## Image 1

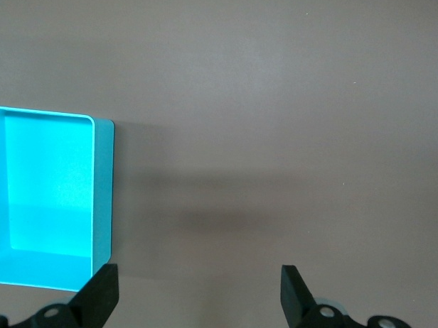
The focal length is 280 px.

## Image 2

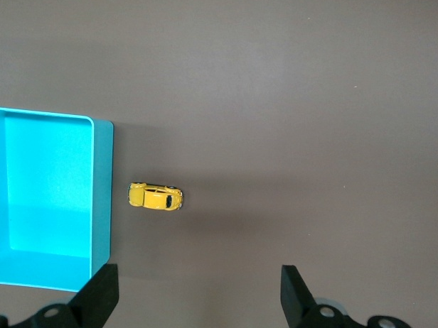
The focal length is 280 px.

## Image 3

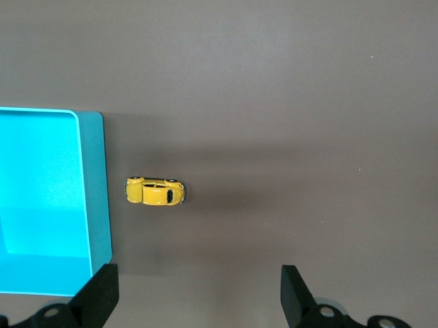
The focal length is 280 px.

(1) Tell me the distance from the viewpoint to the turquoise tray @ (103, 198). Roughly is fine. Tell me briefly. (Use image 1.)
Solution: Looks like 20 inches.
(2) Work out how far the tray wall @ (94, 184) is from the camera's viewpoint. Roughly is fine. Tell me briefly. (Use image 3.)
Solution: 18 inches from the camera.
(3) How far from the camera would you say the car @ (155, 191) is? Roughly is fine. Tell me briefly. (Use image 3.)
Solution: 19 inches, roughly.
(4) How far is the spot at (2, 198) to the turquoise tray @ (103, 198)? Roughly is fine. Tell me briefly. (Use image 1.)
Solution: Around 9 inches.
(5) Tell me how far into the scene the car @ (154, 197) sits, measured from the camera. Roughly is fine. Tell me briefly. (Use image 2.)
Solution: 21 inches or so.
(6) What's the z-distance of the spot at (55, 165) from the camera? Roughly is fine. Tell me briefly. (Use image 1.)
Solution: Roughly 22 inches from the viewpoint.
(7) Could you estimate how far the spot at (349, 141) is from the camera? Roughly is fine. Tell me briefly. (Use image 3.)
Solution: It's 19 inches away.
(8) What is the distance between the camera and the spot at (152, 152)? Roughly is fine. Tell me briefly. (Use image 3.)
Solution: About 20 inches from the camera.
